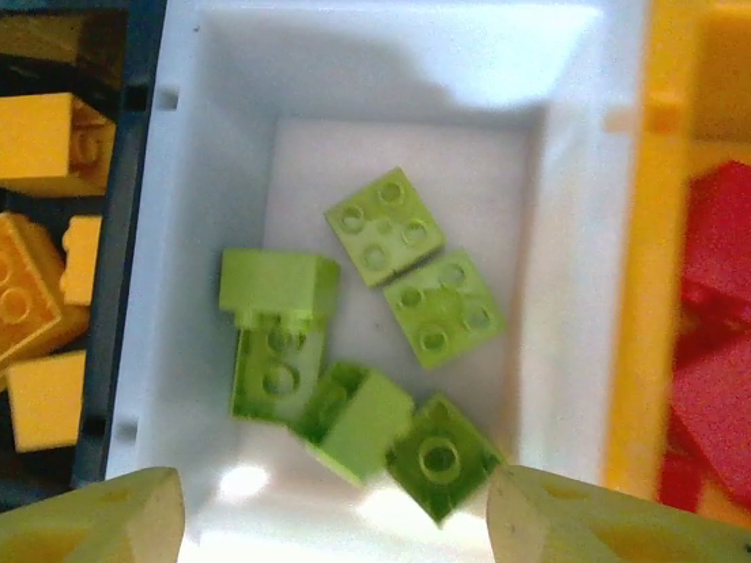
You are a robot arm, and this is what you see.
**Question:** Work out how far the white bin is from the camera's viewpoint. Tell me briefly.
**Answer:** It's about 182 mm away.

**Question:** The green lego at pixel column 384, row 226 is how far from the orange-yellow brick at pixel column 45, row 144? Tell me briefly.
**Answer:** ~130 mm

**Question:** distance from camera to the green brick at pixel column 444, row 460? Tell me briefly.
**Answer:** About 178 mm.

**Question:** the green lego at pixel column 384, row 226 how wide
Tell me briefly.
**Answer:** Somewhere near 31 mm.

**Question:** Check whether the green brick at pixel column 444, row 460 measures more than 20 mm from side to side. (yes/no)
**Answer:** yes

